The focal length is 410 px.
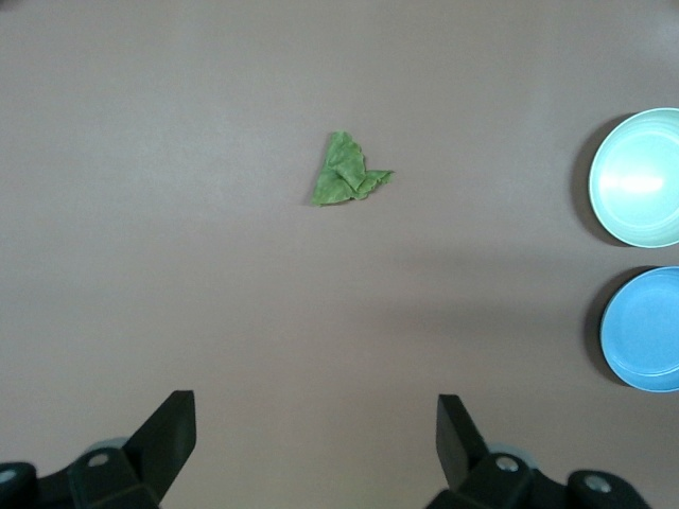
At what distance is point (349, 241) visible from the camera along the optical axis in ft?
2.031

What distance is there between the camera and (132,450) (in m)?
0.114

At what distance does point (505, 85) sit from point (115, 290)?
0.659 metres

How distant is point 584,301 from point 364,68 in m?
0.484

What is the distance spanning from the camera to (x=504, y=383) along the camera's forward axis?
643mm

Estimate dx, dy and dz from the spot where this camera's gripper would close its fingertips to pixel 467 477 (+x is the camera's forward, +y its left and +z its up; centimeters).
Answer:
(-5.6, -4.3, 0.4)

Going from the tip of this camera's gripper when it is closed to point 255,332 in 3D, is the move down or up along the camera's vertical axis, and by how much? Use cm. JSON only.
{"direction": "down", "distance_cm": 5.1}

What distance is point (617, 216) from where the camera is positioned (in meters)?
0.608

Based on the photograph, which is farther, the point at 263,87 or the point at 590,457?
the point at 590,457

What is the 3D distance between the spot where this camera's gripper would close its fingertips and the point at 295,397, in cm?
50.9

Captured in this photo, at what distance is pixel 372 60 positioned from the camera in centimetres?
58.9

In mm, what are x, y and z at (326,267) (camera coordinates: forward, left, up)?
(623, 25, -13)

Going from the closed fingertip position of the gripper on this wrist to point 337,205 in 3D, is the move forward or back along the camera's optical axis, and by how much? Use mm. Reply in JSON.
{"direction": "forward", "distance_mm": 449}

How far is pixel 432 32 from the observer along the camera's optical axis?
0.585m

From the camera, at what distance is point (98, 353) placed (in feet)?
2.089

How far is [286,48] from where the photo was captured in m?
0.587

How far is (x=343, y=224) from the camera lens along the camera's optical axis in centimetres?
61.6

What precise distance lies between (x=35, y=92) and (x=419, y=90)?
1.827 ft

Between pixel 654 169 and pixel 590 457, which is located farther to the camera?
pixel 590 457

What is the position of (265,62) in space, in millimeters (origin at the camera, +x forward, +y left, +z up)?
(589, 111, 284)

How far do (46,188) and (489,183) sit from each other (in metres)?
0.661

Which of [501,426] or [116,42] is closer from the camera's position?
[116,42]

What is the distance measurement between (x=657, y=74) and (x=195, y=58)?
2.196ft

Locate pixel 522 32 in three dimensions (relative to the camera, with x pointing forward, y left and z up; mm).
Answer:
(586, -258, 326)

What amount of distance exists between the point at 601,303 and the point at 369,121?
45.1 cm
